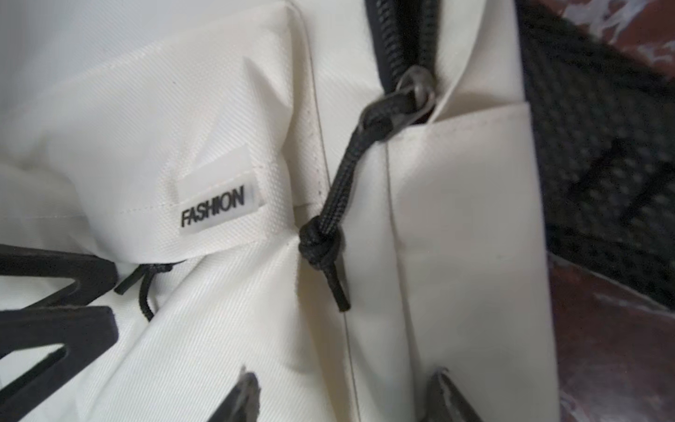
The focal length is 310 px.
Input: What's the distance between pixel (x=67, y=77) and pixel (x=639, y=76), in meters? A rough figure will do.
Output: I get 0.22m.
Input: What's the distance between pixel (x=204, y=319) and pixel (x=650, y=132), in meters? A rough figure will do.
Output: I get 0.17m.
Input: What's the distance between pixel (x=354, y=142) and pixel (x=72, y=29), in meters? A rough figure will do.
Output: I get 0.14m.
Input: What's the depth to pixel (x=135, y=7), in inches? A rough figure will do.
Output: Maybe 5in.
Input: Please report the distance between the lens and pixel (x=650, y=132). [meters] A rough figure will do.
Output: The depth is 0.10m.
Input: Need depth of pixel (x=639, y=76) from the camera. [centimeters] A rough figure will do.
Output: 11cm, roughly.
